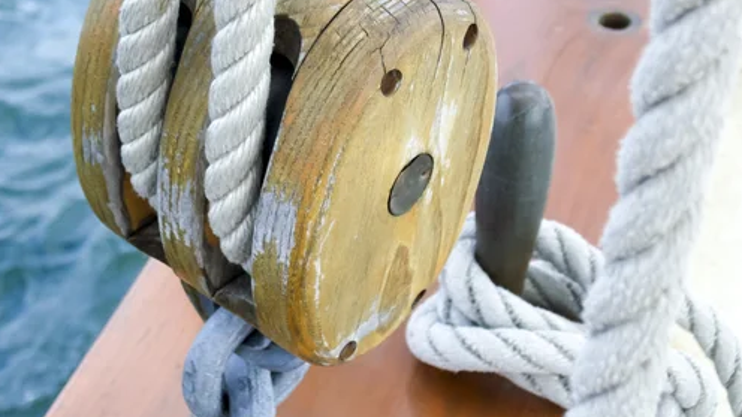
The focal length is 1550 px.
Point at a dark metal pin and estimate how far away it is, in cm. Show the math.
Pixel: (515, 183)
Edge pixels: (500, 286), (528, 82)
Apparent span = sqrt((528 - 500)**2 + (286 - 82)**2) = 206 px
Real span ~ 12.0 cm
Depth = focal length * real span / apparent span = 1550 * 12.0 / 206 = 90.3 cm
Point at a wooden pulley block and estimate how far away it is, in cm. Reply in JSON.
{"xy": [326, 138], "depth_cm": 64.9}
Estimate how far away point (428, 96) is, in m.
0.685
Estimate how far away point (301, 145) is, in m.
0.653
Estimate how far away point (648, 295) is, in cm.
53.5
